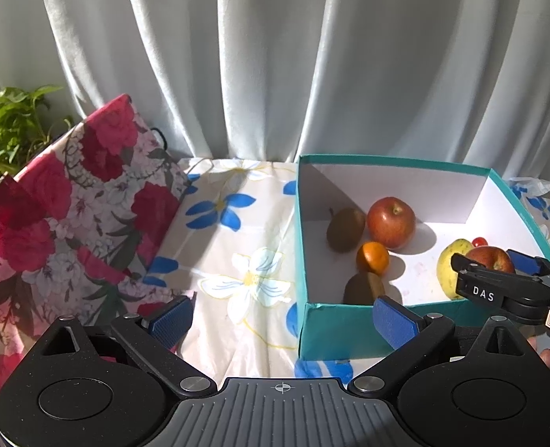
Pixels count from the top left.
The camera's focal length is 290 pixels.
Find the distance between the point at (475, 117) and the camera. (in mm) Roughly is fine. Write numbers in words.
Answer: Four hundred thirty-six millimetres.
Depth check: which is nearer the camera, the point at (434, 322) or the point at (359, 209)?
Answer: The point at (434, 322).
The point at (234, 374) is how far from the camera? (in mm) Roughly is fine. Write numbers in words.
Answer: Two hundred fifty-nine millimetres.
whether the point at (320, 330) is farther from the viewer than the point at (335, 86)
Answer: No.
